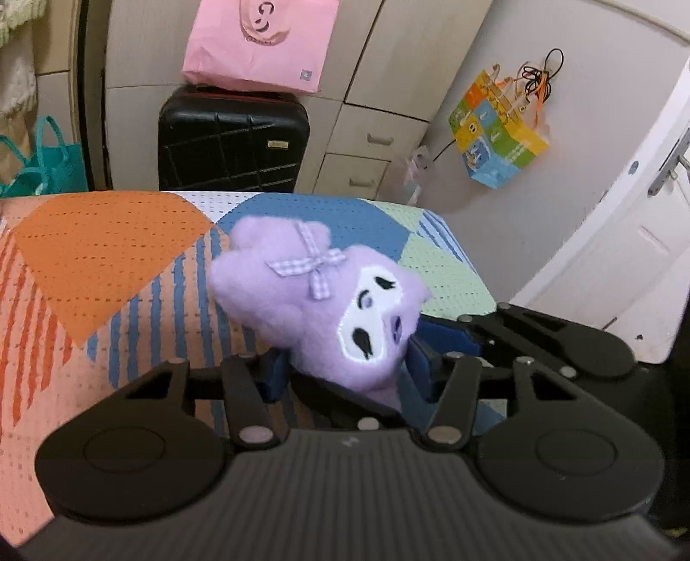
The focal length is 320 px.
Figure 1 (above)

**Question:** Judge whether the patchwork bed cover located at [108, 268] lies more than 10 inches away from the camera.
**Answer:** no

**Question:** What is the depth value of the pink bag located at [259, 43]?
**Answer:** 21.8 inches

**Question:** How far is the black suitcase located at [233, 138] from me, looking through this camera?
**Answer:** 24.5 inches

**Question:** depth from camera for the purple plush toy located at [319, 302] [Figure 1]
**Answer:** 5.1 inches

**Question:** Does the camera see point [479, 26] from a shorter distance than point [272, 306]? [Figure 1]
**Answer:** no

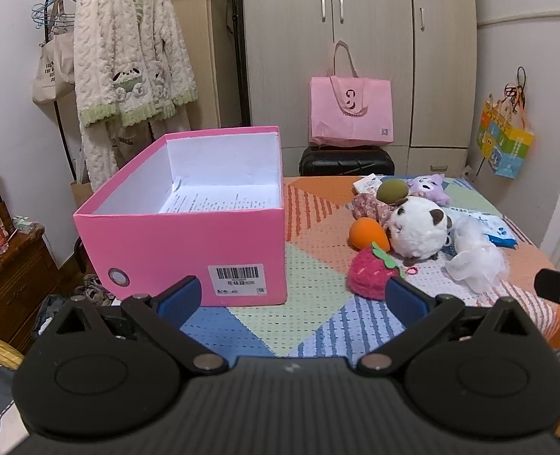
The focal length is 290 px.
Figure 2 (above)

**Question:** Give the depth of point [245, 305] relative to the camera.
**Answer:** 11.0 inches

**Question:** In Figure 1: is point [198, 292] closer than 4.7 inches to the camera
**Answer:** no

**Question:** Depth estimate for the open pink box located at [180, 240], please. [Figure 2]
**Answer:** 9.2 inches

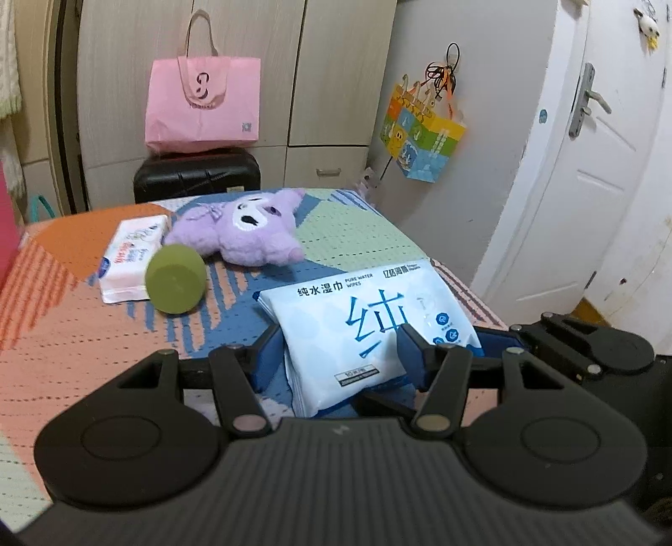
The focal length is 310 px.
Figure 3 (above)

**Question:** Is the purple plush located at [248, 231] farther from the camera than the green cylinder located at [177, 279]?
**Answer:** yes

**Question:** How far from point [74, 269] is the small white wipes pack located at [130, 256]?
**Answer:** 2.7 inches

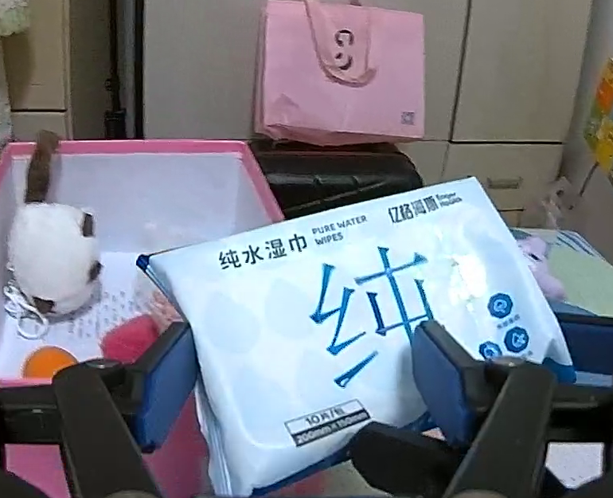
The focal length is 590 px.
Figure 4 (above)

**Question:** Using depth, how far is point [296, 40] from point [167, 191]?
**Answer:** 26.3 inches

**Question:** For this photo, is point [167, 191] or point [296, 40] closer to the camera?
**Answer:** point [167, 191]

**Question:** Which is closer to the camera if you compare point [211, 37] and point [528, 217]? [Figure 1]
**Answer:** point [211, 37]

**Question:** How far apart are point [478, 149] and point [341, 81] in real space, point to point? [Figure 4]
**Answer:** 17.8 inches

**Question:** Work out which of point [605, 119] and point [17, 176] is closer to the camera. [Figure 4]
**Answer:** point [17, 176]

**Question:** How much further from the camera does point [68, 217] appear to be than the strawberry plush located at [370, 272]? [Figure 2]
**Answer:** 36.4 inches

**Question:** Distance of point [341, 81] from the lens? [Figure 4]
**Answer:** 42.6 inches

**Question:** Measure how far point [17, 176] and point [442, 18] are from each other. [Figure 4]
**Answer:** 39.5 inches

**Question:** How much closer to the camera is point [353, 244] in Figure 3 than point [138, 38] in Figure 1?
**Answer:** 8.9 inches

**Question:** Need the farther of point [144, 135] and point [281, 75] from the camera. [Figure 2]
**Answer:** point [144, 135]

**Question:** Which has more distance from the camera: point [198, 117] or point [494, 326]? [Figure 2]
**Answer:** point [198, 117]

